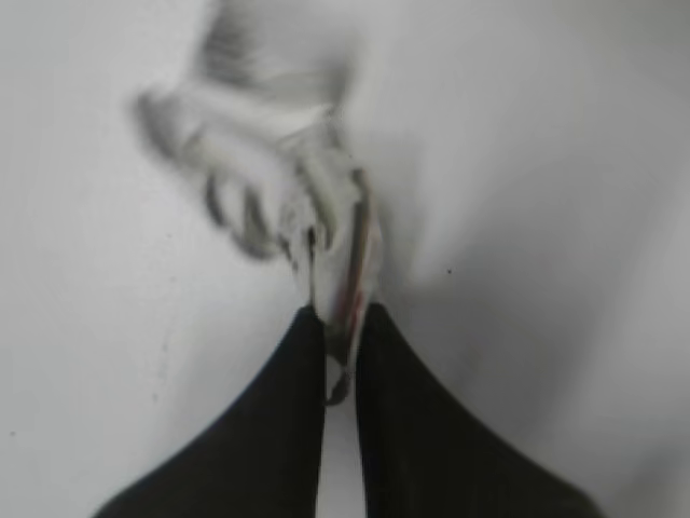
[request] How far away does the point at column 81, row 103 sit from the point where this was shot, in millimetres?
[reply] 113 mm
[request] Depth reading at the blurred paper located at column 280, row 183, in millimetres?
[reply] 118 mm
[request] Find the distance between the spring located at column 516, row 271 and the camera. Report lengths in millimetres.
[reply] not in this picture
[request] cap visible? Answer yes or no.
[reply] no
